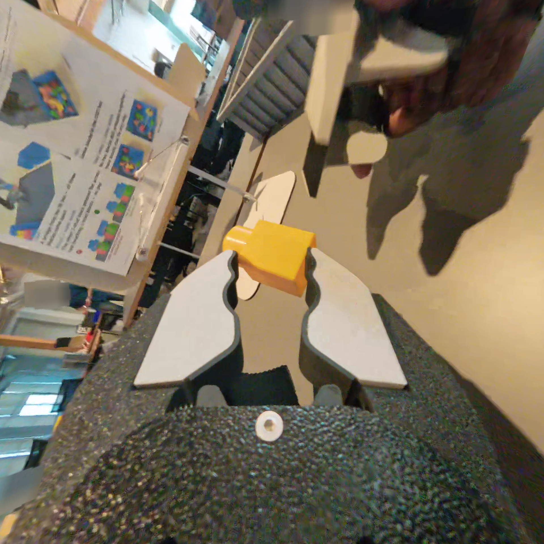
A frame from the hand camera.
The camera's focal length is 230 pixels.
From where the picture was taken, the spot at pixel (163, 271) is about 169 centimeters away.
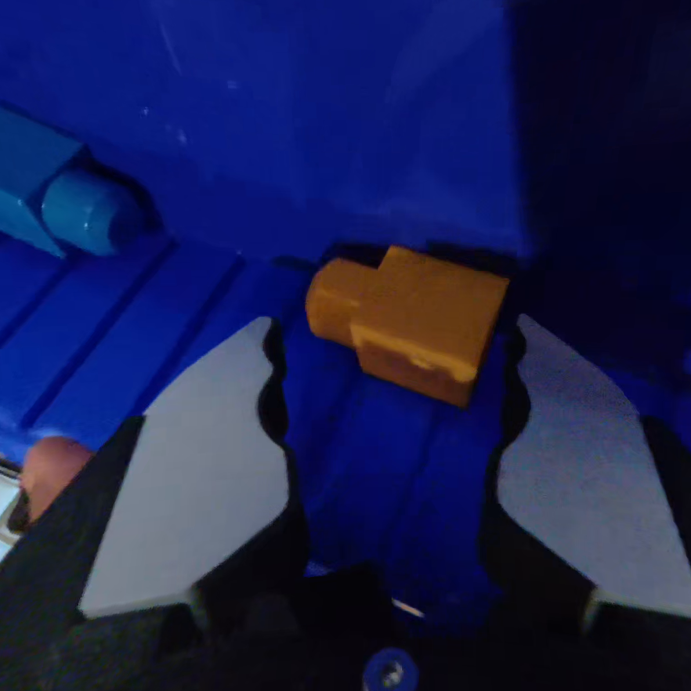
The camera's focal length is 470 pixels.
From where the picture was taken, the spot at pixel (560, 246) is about 12 centimeters away.
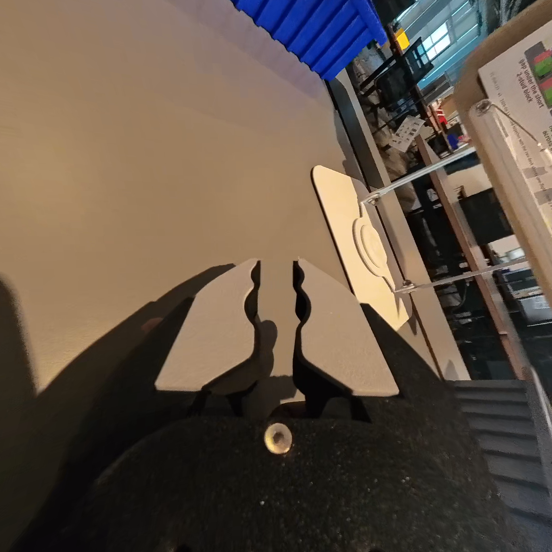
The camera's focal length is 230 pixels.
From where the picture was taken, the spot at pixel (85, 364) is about 9 centimeters away.
